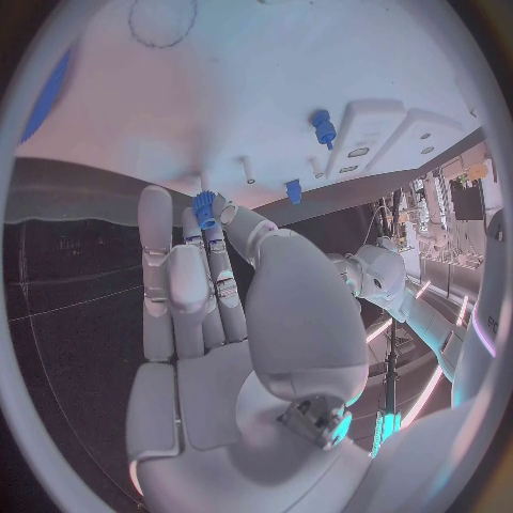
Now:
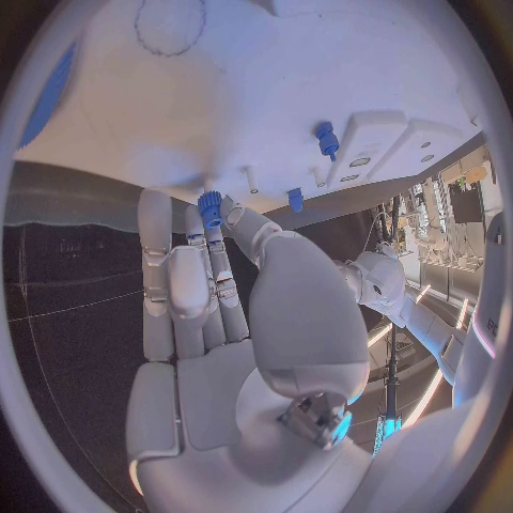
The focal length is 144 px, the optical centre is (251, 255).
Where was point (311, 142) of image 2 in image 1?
[308, 131]
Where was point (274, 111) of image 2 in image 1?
[268, 100]
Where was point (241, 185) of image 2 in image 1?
[238, 175]
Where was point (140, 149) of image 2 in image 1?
[135, 141]
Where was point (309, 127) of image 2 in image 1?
[305, 116]
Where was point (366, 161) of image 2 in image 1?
[364, 152]
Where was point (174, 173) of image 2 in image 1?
[170, 165]
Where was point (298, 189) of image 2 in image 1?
[297, 181]
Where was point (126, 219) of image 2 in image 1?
[124, 213]
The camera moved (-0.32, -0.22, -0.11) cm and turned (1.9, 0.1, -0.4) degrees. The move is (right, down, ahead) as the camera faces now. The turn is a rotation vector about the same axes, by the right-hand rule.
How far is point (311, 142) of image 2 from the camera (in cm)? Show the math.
Same point in image 1: (308, 131)
Lens distortion: too large to triangulate
Depth ≈ 9.9 cm
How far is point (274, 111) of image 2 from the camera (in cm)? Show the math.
Same point in image 1: (268, 100)
Lens distortion: too large to triangulate
Depth ≈ 6.8 cm
